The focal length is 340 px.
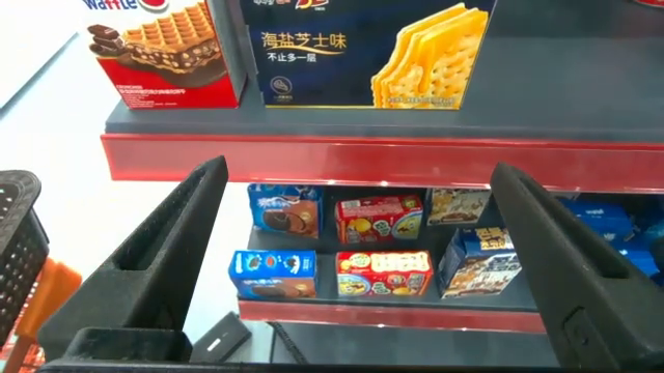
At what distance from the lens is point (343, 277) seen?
1.865 ft

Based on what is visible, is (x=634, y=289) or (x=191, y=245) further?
(x=191, y=245)

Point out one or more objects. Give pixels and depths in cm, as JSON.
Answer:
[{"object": "cracker box", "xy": [362, 52], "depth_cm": 23.5}, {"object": "wafer box", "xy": [165, 52], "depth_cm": 24.3}]

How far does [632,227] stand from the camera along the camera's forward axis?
0.534 m

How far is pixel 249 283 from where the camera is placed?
568mm

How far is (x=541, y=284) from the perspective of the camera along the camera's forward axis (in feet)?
0.316

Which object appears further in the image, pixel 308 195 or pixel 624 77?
pixel 308 195

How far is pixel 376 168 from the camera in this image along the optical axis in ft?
0.904

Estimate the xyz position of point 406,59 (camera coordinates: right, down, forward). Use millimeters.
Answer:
(51, -90, 237)

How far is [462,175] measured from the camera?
10.83 inches

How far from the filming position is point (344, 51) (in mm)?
235

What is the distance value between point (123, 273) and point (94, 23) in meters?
0.227

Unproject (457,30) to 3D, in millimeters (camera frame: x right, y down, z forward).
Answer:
(80, -102, 219)

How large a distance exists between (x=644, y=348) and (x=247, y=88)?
28.8 centimetres

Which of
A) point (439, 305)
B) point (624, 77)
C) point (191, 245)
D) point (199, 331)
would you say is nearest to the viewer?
point (191, 245)

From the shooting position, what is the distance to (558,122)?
0.880 ft

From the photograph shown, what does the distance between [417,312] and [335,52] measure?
497mm
